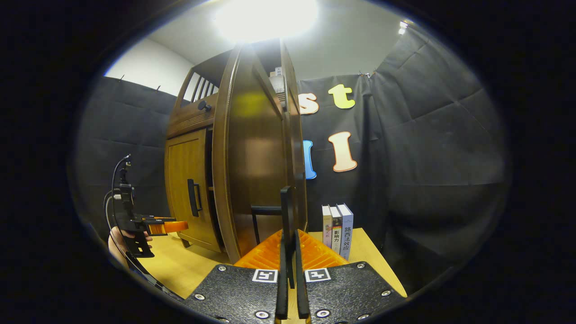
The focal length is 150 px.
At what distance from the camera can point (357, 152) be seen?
3.003 ft

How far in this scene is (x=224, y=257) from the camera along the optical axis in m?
0.480

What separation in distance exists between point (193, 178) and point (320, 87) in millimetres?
1260

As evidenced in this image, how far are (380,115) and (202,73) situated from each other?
1241 millimetres

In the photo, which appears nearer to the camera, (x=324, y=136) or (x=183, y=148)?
(x=183, y=148)

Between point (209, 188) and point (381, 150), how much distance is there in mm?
972

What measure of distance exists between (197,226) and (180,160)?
29.4 centimetres

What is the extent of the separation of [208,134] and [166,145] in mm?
267

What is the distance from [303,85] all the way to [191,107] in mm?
1065

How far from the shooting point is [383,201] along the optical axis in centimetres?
79.3

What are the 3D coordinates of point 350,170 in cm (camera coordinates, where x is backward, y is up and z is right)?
(-92.6, -3.8, 42.1)

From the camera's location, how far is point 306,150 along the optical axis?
104.4 cm

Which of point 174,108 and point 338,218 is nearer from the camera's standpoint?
point 338,218

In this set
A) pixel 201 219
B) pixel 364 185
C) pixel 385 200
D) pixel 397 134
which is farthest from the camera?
pixel 364 185

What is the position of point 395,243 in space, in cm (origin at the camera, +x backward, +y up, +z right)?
(-60.2, -56.2, 67.8)

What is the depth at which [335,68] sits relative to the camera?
106.6cm

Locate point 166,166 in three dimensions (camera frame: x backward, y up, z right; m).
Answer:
(-0.459, -0.006, -0.533)

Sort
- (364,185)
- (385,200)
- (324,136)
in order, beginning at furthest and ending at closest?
1. (324,136)
2. (364,185)
3. (385,200)

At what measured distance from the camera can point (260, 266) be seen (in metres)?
0.071

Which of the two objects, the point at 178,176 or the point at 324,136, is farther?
the point at 324,136

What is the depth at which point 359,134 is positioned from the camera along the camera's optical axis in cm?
91.7

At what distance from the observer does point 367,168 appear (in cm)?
88.6

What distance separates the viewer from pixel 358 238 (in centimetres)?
58.5
